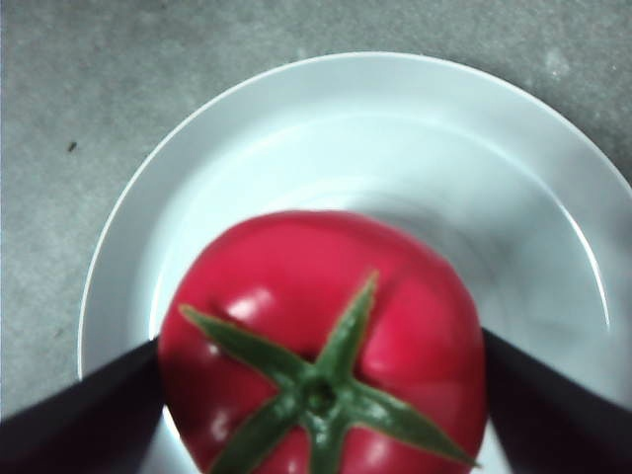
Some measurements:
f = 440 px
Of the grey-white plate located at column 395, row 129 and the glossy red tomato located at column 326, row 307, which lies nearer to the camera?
Looking at the grey-white plate located at column 395, row 129 and the glossy red tomato located at column 326, row 307, what sits nearer the lens is the glossy red tomato.
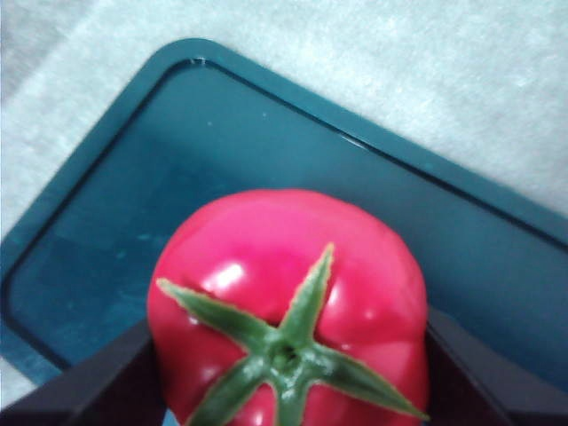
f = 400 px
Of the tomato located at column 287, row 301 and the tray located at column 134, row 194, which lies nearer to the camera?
Looking at the tomato located at column 287, row 301 and the tray located at column 134, row 194, what sits nearer the lens is the tomato.
